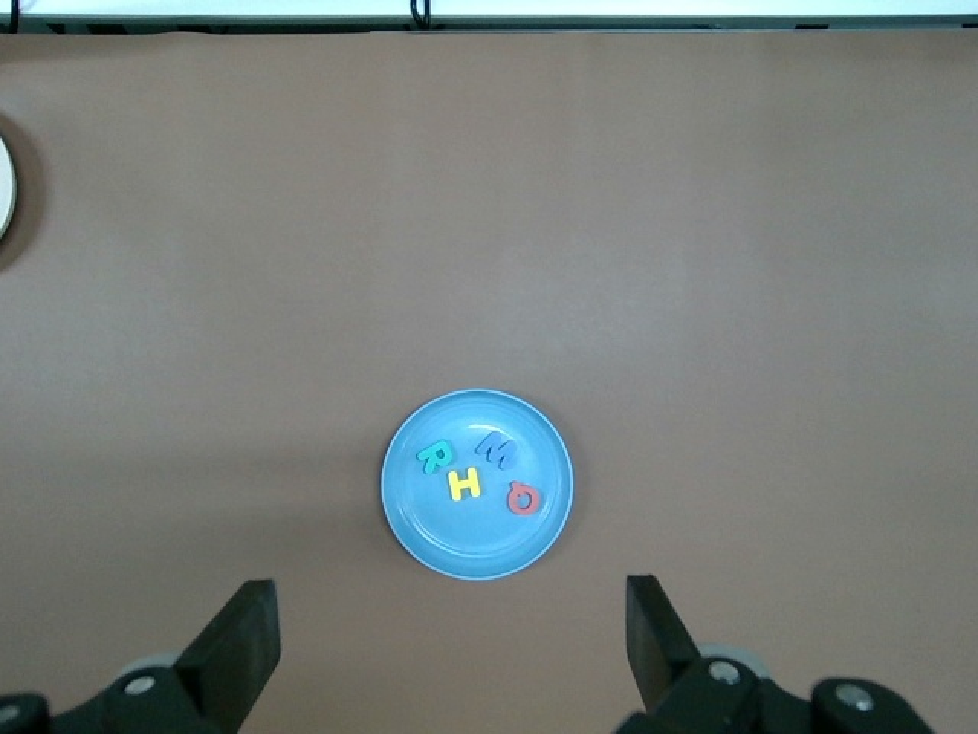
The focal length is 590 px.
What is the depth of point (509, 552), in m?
0.624
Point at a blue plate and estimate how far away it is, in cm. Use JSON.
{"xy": [459, 539], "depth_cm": 62.9}
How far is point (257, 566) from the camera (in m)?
0.630
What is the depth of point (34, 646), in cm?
62.8
